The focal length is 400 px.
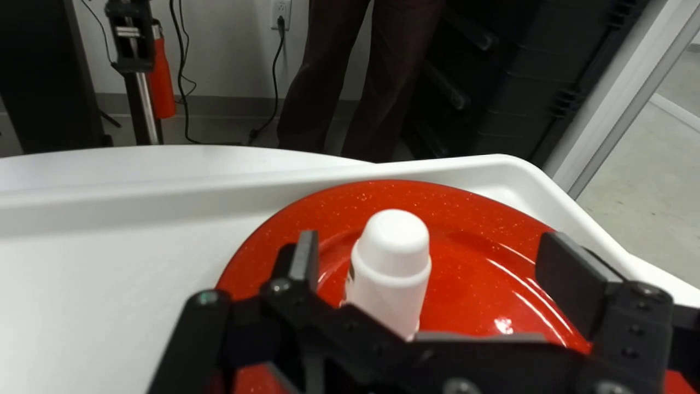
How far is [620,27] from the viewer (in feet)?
3.867

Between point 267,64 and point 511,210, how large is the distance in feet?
4.338

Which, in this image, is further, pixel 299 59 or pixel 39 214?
pixel 299 59

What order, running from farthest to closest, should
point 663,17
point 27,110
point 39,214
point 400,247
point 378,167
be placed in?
1. point 663,17
2. point 27,110
3. point 378,167
4. point 39,214
5. point 400,247

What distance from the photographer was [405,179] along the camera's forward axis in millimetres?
305

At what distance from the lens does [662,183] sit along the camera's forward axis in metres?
2.038

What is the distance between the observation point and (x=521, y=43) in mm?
1122

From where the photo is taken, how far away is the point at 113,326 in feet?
0.667

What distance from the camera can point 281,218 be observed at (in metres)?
0.249

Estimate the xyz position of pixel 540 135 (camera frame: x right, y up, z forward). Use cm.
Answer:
(67.1, 22.4, 142.4)

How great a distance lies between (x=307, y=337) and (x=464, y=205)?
0.716 ft

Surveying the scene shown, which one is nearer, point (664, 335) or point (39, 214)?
point (664, 335)

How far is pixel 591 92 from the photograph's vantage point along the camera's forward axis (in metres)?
1.363

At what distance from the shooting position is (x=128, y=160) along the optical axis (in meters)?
0.298

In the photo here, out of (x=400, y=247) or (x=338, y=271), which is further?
(x=338, y=271)

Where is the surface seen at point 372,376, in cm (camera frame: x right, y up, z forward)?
(0.4, -3.5, 7.9)

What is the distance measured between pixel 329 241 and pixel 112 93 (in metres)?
1.334

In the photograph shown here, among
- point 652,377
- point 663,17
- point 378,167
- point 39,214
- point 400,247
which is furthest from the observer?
point 663,17

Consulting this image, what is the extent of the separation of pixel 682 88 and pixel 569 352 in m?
2.960

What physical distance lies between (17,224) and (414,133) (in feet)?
4.634

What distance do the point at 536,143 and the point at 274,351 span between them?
5.007 ft

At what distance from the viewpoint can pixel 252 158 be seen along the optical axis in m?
0.325

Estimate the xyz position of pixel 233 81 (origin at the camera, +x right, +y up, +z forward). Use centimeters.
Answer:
(-42.4, 42.1, 144.8)
